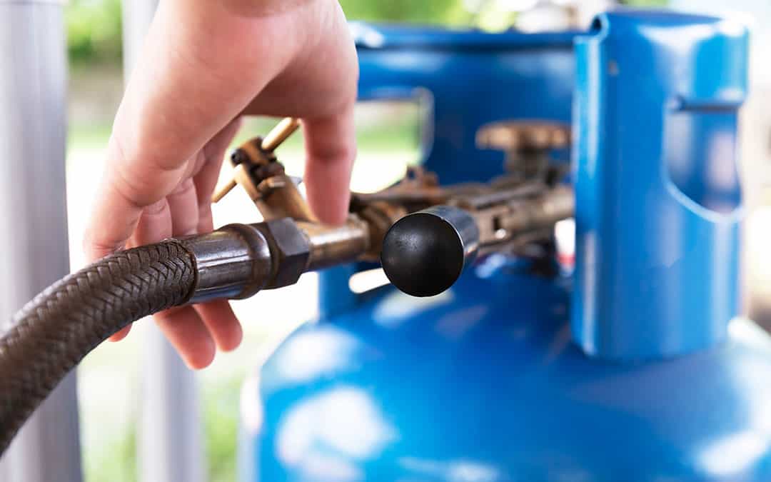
Which would the camera see as farther away: the metal pipe near x=335, y=243 or the black protective cap near x=429, y=250?
Answer:
The metal pipe
what depth is the hex nut near x=286, y=250 at
Use centimetres.
Answer:
Around 49.6 cm
I want the one farther from the camera, the metal coupling near x=269, y=254 or point x=596, y=213.
Answer:
Point x=596, y=213
What's the distance from my viewpoint to point x=635, y=370 (centimetres)?
Answer:
Around 63.9 cm
Depth to point x=371, y=395, please. Use centimetres.
Answer:
Around 64.8 cm
Depth to point x=712, y=71, please. Use centimetres.
Answer:
Around 63.6 cm
